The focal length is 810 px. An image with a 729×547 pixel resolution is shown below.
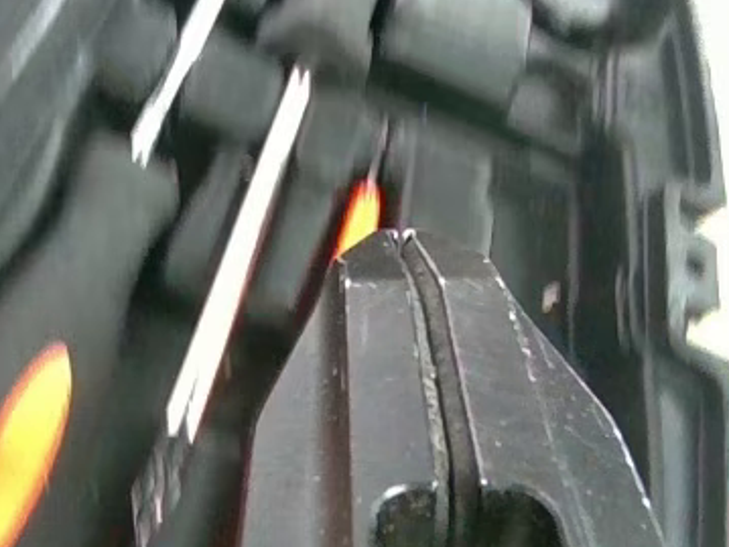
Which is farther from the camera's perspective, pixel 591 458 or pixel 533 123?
pixel 533 123

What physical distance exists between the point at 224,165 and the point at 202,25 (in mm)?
35

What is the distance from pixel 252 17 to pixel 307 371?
0.417 feet

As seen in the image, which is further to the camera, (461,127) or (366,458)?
(461,127)

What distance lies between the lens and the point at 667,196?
17.4 centimetres

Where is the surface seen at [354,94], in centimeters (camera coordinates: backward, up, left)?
(-16.6, 3.8, 0.2)

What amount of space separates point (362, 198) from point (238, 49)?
3.9 centimetres

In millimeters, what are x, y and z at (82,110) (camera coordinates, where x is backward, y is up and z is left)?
(-139, 29, 50)

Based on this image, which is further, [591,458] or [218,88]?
[218,88]

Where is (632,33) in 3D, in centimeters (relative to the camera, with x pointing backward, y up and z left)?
(-21.5, 6.5, -7.3)

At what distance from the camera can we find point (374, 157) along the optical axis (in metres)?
0.161

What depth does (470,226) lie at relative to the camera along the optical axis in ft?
0.518

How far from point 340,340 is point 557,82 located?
0.149m

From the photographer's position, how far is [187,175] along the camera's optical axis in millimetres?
147

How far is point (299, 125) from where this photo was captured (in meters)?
0.154

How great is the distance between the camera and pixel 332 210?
15.2 centimetres

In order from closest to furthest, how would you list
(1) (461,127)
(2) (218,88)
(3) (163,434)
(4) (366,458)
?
(4) (366,458)
(3) (163,434)
(2) (218,88)
(1) (461,127)

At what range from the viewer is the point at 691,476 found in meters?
0.152

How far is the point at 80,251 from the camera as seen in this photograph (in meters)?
0.125

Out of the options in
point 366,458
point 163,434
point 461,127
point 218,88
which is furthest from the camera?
point 461,127

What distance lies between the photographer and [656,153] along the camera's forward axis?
0.619ft

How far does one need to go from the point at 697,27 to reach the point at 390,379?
0.610ft

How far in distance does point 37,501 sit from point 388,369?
0.066 meters
